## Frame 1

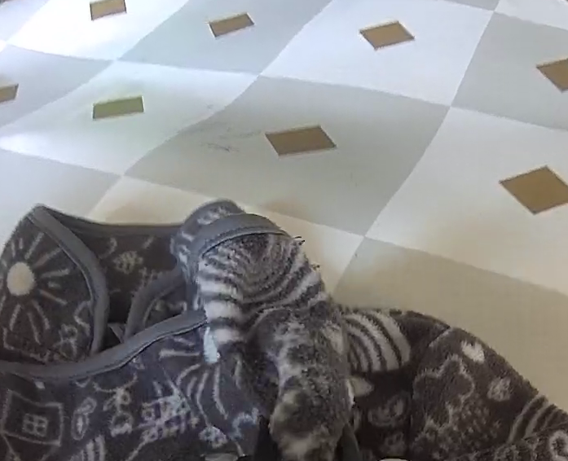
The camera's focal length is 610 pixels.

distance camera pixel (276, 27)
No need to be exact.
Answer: 59 cm
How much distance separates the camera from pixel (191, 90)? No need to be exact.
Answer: 52 cm
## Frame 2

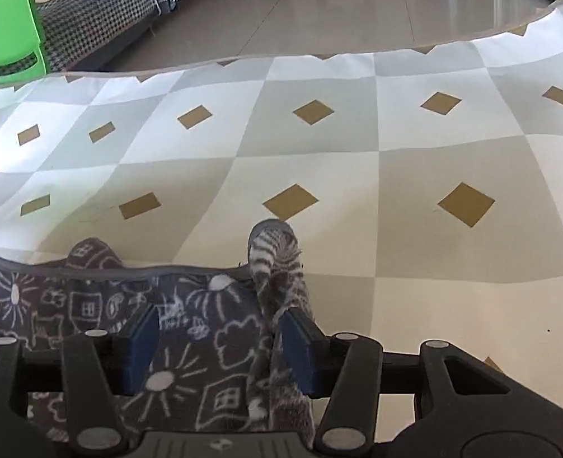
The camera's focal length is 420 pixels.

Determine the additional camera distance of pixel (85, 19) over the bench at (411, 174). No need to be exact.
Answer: 82 cm
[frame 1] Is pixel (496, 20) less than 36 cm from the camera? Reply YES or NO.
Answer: NO
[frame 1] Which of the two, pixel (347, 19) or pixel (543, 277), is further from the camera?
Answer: pixel (347, 19)
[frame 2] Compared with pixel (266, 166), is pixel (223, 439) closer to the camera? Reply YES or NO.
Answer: YES
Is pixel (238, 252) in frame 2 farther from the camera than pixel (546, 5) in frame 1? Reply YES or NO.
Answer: NO
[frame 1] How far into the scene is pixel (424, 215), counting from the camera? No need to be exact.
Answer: 34 cm
